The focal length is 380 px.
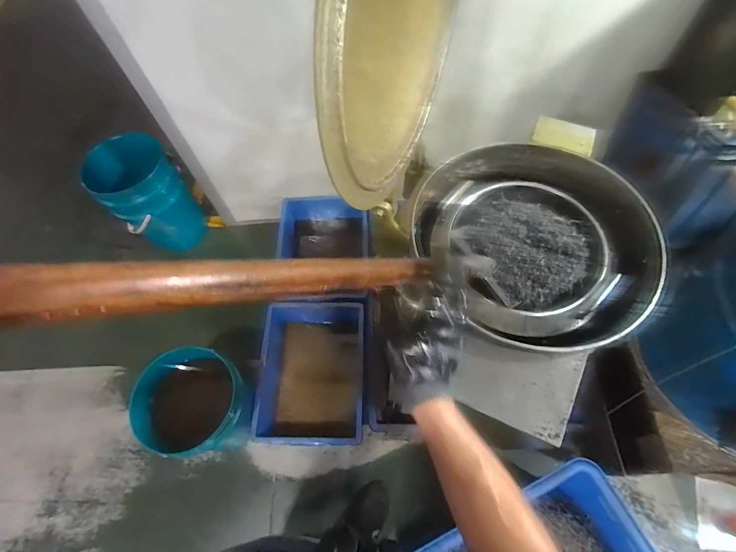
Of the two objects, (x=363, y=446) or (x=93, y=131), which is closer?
(x=363, y=446)

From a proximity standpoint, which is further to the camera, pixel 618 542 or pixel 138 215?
pixel 138 215

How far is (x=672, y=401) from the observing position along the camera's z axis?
0.983 meters

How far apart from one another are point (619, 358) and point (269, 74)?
4.379 feet

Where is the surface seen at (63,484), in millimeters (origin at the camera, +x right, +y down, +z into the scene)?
(-1029, 706, 1270)

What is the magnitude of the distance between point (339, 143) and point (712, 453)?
47.49 inches

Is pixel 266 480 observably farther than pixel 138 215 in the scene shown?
No

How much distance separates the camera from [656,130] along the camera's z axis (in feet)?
3.506

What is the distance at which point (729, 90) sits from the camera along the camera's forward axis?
88.8 centimetres

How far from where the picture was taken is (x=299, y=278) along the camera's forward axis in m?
0.341

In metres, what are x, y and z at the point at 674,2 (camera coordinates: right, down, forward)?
(0.764, -0.682, 0.935)

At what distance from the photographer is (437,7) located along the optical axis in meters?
0.622

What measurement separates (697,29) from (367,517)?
1.660m

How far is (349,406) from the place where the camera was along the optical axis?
1.493 meters

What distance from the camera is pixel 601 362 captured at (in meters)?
1.118

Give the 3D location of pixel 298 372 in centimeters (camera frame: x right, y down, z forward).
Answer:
(-27.9, 38.9, 150.7)

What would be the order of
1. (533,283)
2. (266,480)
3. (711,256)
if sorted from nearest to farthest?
(533,283)
(711,256)
(266,480)

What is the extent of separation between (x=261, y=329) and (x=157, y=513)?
0.680 m

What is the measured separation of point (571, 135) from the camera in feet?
2.716

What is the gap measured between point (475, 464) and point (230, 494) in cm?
119.0

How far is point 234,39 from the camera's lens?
41.41 inches

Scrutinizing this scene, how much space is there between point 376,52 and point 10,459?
1.725 metres

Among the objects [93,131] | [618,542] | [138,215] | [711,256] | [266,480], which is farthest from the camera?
[93,131]
